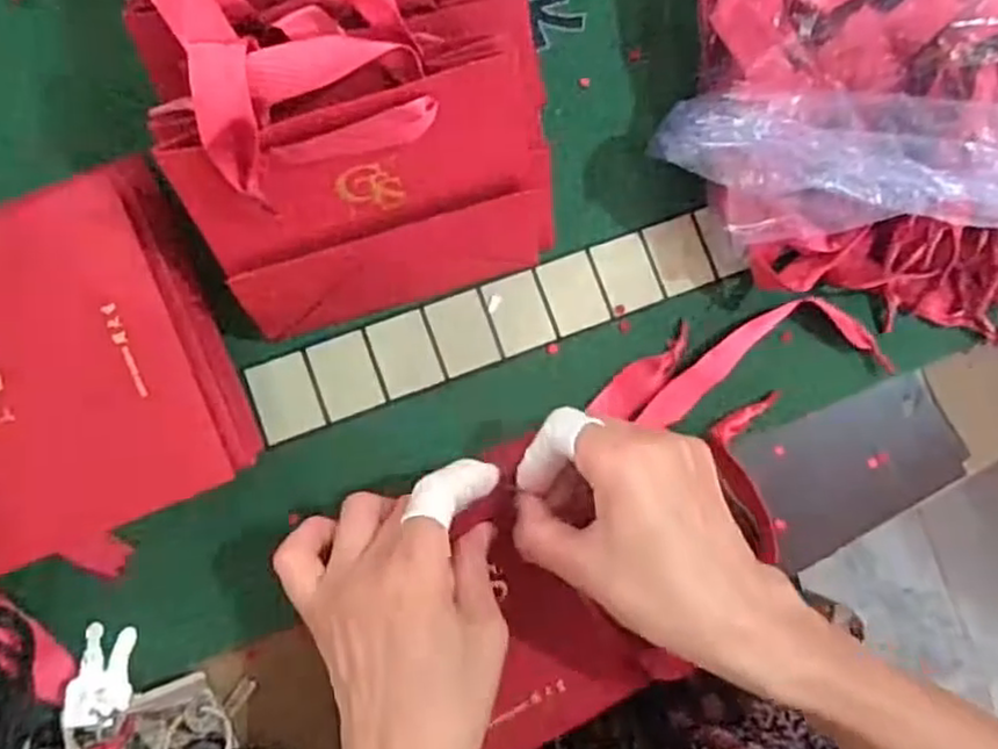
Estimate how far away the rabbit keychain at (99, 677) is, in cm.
36.8
